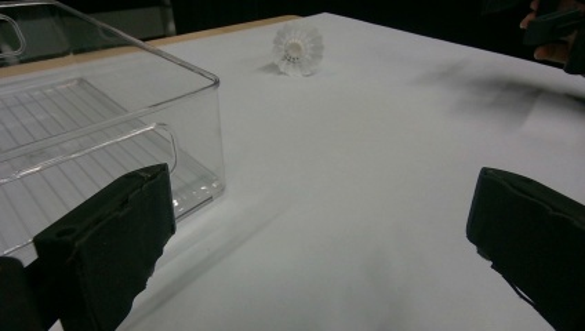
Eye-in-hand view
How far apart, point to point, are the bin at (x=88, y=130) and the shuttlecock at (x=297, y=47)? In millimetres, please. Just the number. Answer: 298
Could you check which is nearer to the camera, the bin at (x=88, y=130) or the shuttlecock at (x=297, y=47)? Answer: bin
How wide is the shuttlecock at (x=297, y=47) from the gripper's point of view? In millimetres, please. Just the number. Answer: 60
